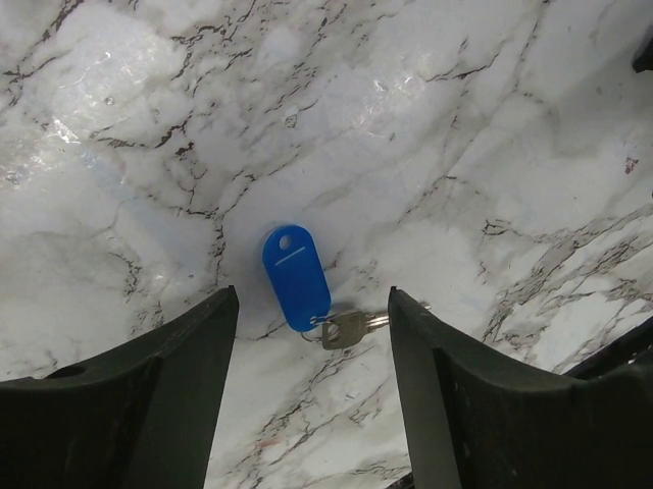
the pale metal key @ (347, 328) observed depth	18 centimetres.
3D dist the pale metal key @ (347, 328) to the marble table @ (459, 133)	10 centimetres.
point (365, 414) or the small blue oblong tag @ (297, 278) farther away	Point (365, 414).
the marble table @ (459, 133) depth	15 centimetres.
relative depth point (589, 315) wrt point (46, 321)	7 centimetres.
